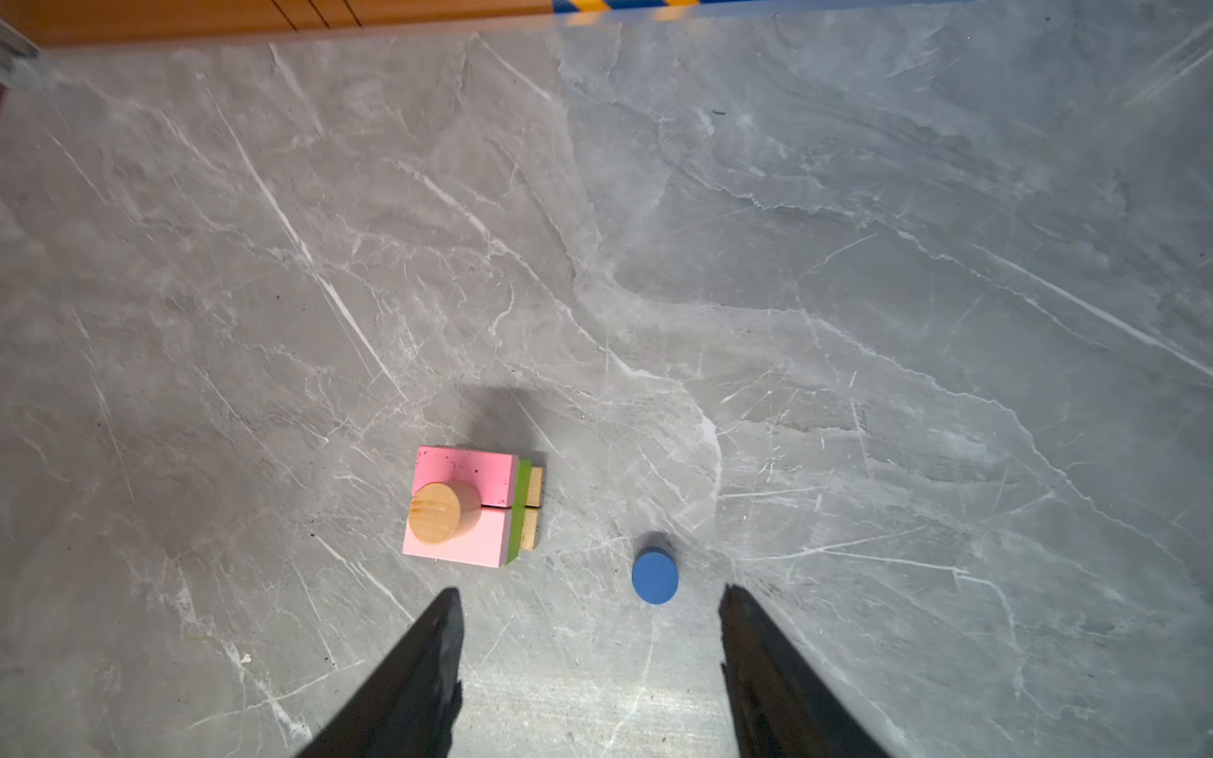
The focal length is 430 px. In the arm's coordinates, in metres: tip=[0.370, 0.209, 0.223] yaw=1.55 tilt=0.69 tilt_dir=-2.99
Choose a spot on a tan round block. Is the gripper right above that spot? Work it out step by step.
Tan round block: at (444, 511)
Spot straight below the gripper: (629, 510)
Error right in the image ≈ -0.093 m
Error up in the image ≈ 0.007 m
Image right, in the arm's axes = (cos(yaw), sin(yaw)) = (cos(1.55), sin(1.55)) = (0.021, 1.000)
Image up, in the arm's axes = (-sin(yaw), cos(yaw)) = (-1.000, 0.021)
Move = error right × image right + error up × image up = -0.093 × (0.021, 1.000) + 0.007 × (-1.000, 0.021) = (-0.009, -0.093) m
Target = tip + move = (0.370, 0.209) + (-0.009, -0.093) = (0.361, 0.116) m
Distance to move = √((-0.009)² + (-0.093)²) = 0.093 m
Lined up (within 0.02 m)? 0.093 ≥ 0.02, so no
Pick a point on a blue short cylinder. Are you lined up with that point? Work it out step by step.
Blue short cylinder: at (654, 570)
Spot straight below the gripper: (629, 510)
Error right in the image ≈ 0.016 m
Error up in the image ≈ -0.033 m
Image right, in the arm's axes = (cos(yaw), sin(yaw)) = (cos(1.55), sin(1.55)) = (0.021, 1.000)
Image up, in the arm's axes = (-sin(yaw), cos(yaw)) = (-1.000, 0.021)
Move = error right × image right + error up × image up = 0.016 × (0.021, 1.000) + (-0.033) × (-1.000, 0.021) = (0.033, 0.015) m
Target = tip + move = (0.370, 0.209) + (0.033, 0.015) = (0.403, 0.224) m
Distance to move = √(0.033² + 0.015²) = 0.036 m
Lined up (within 0.02 m)? 0.036 ≥ 0.02, so no
